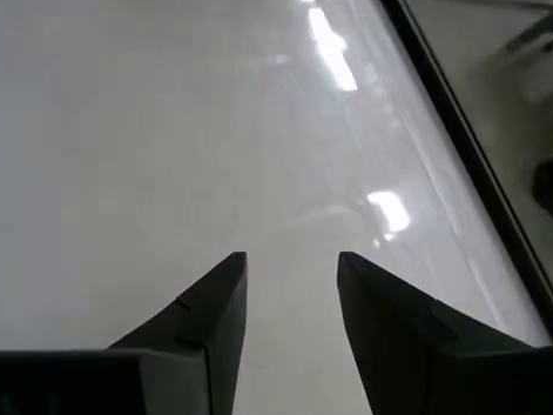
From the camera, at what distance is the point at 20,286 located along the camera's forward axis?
0.192 metres

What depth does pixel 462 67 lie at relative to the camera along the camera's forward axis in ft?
7.371

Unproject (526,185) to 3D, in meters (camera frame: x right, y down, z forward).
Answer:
(1.411, -0.126, 2.183)

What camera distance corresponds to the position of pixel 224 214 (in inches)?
10.29

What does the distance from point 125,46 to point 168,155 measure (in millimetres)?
87

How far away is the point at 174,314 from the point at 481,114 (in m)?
2.489

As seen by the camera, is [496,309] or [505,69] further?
[505,69]

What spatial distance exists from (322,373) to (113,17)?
0.289 m

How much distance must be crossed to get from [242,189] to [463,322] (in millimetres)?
216

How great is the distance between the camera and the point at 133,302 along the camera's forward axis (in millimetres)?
216

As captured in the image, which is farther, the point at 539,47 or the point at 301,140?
the point at 539,47

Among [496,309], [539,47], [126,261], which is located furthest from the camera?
[539,47]

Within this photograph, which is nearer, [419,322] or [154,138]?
[419,322]

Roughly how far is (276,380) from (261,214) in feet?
0.361

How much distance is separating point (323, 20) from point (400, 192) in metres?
0.187

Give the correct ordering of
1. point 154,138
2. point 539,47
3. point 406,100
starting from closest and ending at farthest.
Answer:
point 154,138, point 406,100, point 539,47

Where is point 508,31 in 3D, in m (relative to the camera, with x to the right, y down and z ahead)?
(1.626, -1.233, 2.697)

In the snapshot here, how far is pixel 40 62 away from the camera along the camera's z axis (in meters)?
0.234

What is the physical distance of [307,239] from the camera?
11.31 inches

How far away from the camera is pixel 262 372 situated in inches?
9.41

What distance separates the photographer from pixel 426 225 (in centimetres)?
35.5

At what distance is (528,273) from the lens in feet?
1.291

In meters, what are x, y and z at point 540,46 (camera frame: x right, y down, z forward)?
(1.958, -1.193, 2.863)
